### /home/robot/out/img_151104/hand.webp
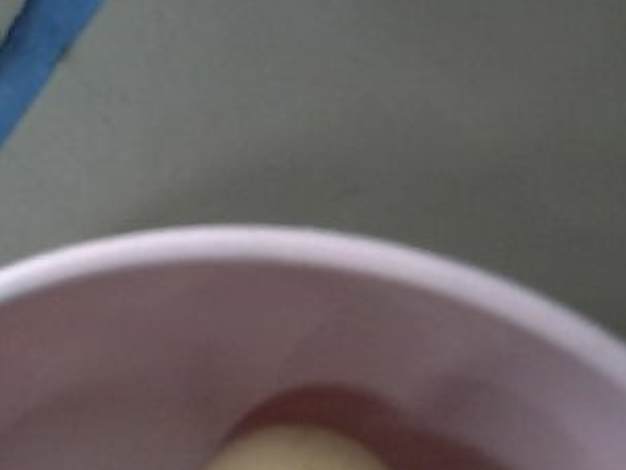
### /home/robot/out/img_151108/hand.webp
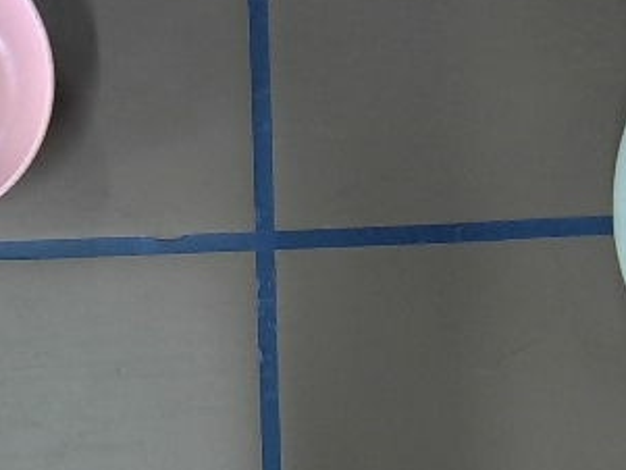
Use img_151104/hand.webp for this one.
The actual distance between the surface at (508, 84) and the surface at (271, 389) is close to 57 mm.
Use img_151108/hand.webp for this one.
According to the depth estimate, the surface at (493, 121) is 503 mm from the camera.
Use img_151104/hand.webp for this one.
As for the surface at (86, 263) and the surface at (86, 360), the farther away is the surface at (86, 360).
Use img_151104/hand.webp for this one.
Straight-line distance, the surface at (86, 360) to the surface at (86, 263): 41 mm.
